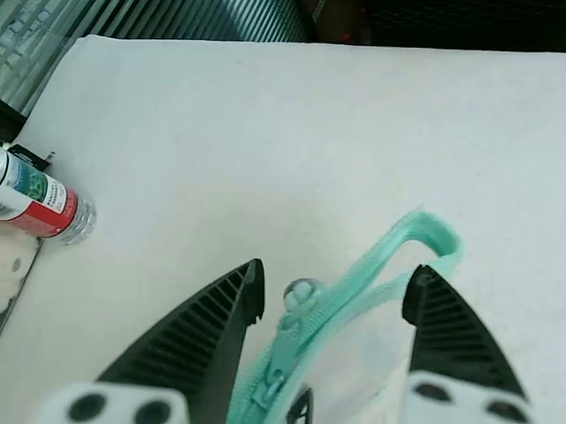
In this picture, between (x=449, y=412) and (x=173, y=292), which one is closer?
(x=449, y=412)

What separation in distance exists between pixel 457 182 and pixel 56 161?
488mm

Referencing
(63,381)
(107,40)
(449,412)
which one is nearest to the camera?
(449,412)

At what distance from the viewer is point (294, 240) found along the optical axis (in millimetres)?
385

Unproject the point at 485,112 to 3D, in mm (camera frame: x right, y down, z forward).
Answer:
(185, -95, 380)

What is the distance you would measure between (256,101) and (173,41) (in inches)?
7.18

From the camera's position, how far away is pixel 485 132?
0.372 meters

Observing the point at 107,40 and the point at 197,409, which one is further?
the point at 107,40

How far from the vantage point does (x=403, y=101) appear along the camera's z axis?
1.346 feet

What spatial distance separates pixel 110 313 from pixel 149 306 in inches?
1.84

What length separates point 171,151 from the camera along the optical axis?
1.562 feet

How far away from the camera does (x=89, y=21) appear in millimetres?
660

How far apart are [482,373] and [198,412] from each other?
59mm

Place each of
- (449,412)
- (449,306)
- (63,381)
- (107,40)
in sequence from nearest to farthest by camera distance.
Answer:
1. (449,412)
2. (449,306)
3. (63,381)
4. (107,40)

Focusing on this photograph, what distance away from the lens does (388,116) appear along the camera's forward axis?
409 millimetres

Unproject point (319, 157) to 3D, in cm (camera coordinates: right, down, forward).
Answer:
(3.1, -5.7, 41.3)

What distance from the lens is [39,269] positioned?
46.2 cm

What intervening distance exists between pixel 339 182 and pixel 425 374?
0.320 meters

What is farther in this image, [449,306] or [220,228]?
[220,228]

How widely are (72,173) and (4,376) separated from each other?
9.54 inches

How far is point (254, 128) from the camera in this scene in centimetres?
45.3

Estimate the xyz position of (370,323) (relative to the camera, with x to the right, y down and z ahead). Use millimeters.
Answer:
(68, 94, 336)

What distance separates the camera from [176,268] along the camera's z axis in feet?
1.351
